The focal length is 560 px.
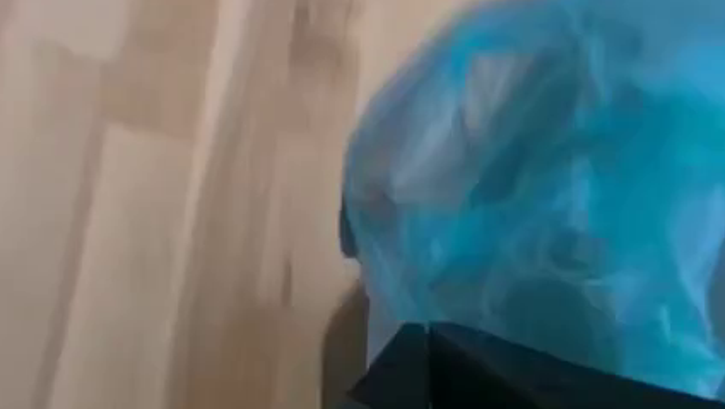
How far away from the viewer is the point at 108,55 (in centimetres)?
30.6

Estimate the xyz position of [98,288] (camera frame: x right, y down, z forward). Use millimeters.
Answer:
(-130, 42, 271)

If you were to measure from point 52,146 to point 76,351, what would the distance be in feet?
0.341

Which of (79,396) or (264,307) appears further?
(264,307)

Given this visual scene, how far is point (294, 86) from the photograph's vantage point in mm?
338

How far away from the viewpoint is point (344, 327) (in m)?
0.306

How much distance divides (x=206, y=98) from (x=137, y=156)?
5.1 centimetres

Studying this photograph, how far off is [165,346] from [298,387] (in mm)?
71

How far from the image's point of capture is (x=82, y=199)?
11.05 inches

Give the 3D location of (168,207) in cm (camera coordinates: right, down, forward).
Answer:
(-10.2, 0.2, 29.3)

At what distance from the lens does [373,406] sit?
65mm

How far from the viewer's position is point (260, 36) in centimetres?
34.0

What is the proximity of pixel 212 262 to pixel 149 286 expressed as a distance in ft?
0.110

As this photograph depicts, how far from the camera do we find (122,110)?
30.0 centimetres

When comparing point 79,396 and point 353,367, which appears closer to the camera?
point 79,396

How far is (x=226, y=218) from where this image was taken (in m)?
0.302

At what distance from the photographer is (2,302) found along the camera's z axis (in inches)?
10.07

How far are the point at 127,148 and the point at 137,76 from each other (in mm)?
42

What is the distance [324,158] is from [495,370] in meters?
0.266

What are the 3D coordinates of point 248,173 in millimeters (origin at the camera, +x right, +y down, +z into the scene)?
(-64, -17, 313)

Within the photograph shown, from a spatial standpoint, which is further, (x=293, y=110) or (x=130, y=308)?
(x=293, y=110)
